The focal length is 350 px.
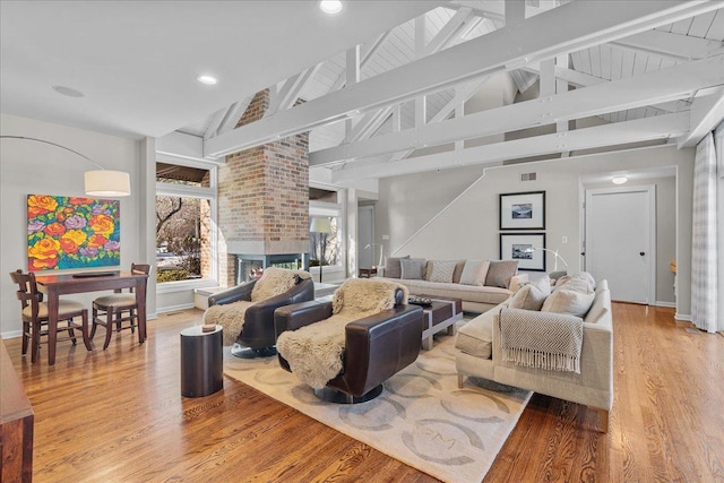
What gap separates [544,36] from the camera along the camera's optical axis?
100 inches

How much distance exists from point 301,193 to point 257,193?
89cm

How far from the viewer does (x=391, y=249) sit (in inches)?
358

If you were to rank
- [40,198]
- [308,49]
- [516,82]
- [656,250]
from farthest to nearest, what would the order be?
[516,82] → [656,250] → [40,198] → [308,49]

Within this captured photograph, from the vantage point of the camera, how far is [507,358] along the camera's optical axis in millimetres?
2480

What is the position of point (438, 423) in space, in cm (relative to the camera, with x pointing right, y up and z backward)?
(49, -117, -225)

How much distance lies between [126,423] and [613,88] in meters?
5.27

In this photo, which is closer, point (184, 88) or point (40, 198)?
point (184, 88)

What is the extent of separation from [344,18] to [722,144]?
16.1ft

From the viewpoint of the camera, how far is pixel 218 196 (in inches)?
246

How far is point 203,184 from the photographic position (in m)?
6.20

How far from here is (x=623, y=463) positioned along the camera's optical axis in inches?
74.7

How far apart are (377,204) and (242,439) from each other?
25.0ft

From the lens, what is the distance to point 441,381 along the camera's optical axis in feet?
9.47

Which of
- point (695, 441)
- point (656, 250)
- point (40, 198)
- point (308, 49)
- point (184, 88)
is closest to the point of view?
point (695, 441)

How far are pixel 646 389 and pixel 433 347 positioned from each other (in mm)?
1790

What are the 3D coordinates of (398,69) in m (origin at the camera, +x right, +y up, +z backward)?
(0.36, 1.70, -3.46)

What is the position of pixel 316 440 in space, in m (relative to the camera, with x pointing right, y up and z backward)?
(-0.28, -1.20, -2.10)

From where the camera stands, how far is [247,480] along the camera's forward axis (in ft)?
5.79

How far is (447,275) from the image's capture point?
5625 millimetres

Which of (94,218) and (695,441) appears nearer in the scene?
(695,441)

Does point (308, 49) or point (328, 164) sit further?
point (328, 164)

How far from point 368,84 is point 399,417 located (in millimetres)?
3157
